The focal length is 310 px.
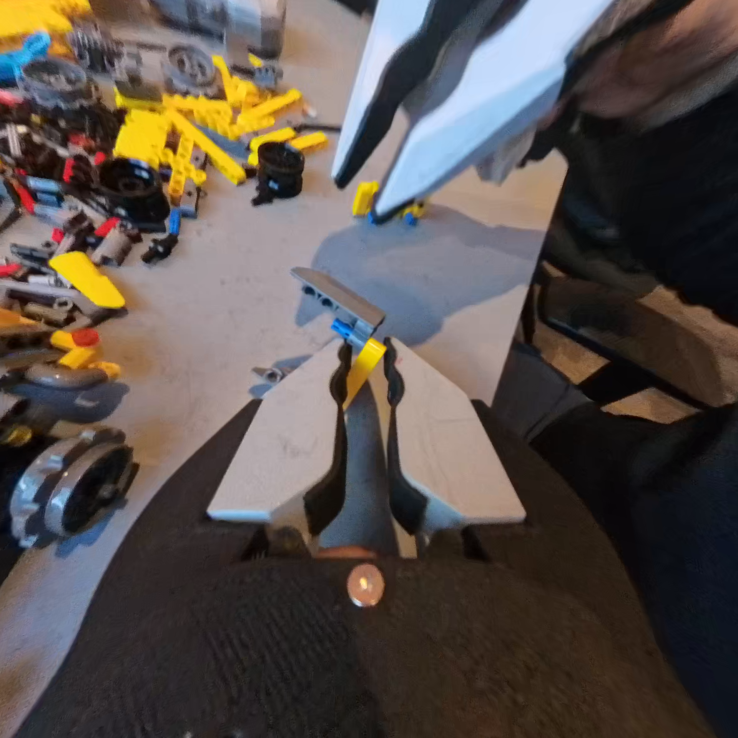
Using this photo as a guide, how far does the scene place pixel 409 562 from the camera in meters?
0.052

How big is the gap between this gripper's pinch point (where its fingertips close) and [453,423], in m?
0.076

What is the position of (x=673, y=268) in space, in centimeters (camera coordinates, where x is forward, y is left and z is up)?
(25.7, -25.2, 8.3)

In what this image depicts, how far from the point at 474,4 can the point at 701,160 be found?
182 millimetres

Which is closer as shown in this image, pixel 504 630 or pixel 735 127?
pixel 504 630

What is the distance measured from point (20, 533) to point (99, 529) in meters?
0.034

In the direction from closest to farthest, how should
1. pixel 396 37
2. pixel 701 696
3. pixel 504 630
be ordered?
pixel 504 630 < pixel 396 37 < pixel 701 696

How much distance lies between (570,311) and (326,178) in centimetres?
27.5

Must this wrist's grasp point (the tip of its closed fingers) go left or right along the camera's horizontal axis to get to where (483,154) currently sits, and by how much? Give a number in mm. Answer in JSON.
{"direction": "right", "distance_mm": 39}

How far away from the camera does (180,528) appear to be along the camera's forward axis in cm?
6.1

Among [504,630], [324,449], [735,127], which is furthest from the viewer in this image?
[735,127]

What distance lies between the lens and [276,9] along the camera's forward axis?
0.833 feet

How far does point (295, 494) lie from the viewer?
0.221 feet

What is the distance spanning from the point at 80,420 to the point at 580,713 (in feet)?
0.585

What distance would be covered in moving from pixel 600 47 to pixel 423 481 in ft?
0.415

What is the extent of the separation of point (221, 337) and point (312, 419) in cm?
10.5

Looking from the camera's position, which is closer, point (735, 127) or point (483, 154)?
point (483, 154)

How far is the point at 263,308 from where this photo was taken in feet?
0.589

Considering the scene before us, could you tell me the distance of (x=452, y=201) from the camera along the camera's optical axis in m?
0.274

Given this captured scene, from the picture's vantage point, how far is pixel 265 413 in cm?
9.0

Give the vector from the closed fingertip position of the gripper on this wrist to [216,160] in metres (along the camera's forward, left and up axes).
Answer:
(0.053, 0.101, 0.123)

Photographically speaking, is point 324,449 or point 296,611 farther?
point 324,449

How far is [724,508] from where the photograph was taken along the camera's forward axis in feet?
0.530

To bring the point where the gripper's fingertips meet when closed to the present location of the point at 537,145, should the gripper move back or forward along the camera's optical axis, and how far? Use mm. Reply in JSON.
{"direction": "forward", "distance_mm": 20}

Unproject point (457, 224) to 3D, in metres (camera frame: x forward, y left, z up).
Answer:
(0.262, -0.075, 0.122)

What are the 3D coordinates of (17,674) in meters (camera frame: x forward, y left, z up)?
(0.100, 0.114, -0.099)

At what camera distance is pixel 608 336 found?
1.056ft
